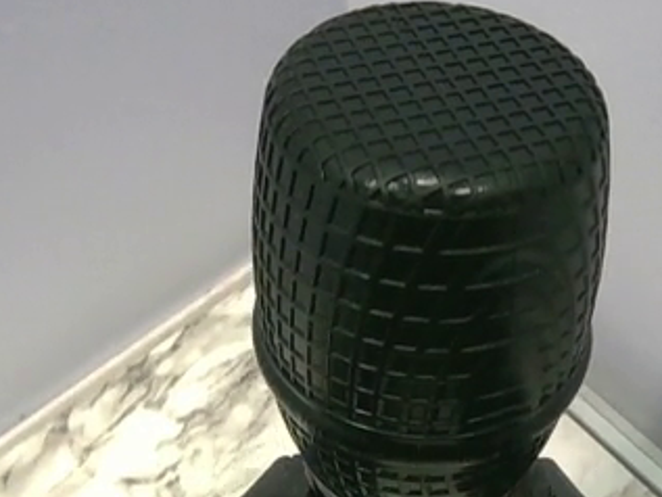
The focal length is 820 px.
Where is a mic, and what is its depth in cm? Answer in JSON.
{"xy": [433, 168], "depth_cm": 8.5}
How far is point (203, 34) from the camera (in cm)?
35.8
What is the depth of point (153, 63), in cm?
35.0
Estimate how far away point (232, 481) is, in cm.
39.9
